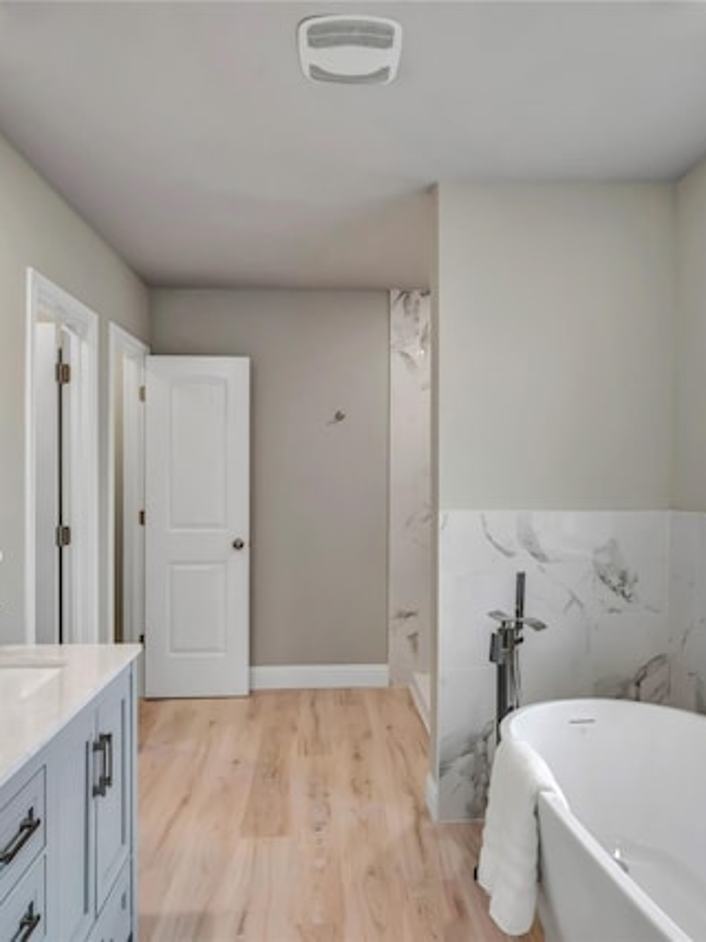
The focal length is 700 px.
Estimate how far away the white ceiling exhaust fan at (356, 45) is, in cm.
186.9
